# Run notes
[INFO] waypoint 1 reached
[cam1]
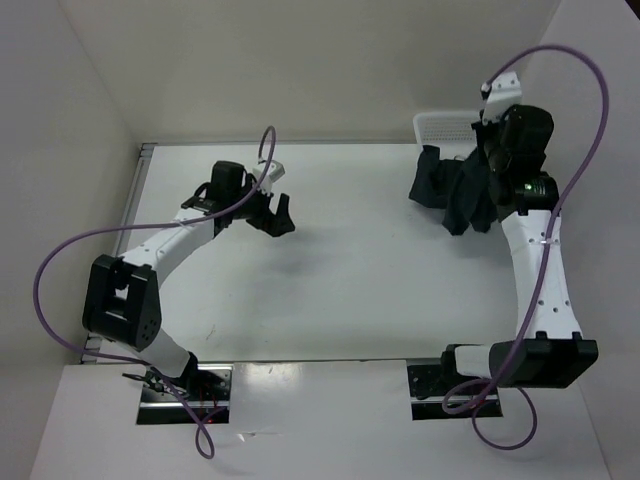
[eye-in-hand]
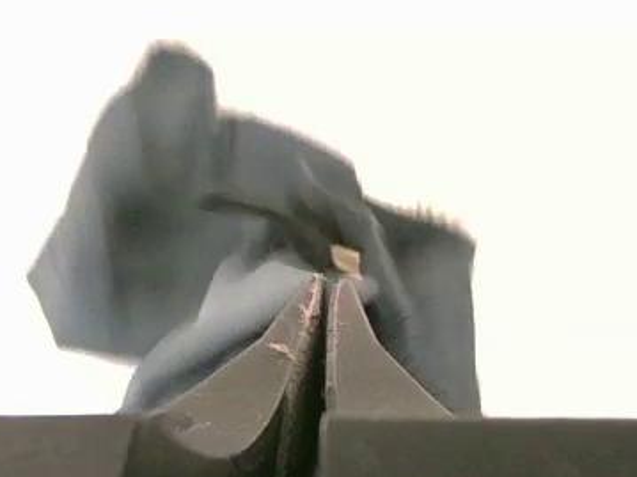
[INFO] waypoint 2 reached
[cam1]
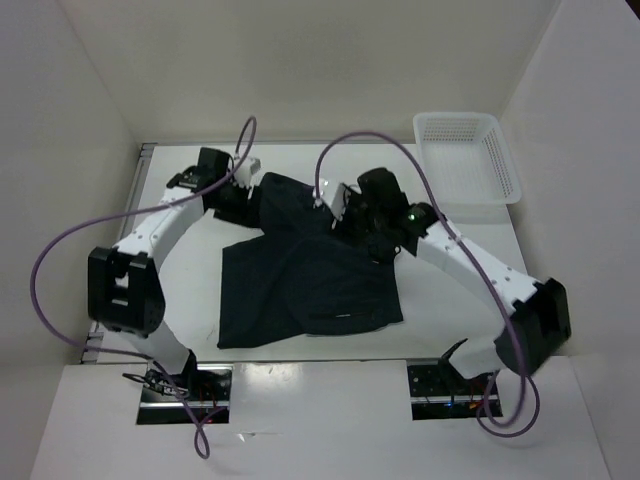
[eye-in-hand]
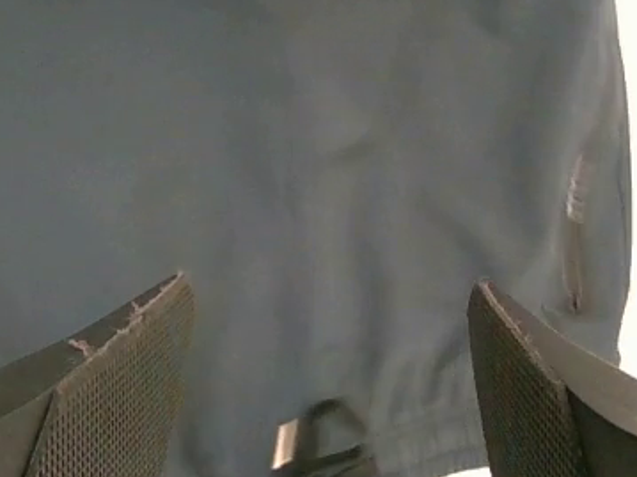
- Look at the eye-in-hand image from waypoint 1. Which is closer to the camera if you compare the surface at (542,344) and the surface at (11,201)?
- The surface at (542,344).
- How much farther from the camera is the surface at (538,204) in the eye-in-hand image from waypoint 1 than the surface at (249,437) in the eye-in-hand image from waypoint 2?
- 0.114 m.
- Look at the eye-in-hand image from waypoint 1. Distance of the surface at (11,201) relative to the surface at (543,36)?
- Approx. 0.404 m.
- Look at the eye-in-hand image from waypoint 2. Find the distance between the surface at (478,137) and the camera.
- Approx. 0.366 m.
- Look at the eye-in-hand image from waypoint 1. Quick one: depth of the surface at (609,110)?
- Approx. 0.415 m.
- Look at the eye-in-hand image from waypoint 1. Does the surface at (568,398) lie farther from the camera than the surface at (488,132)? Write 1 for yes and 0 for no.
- 0
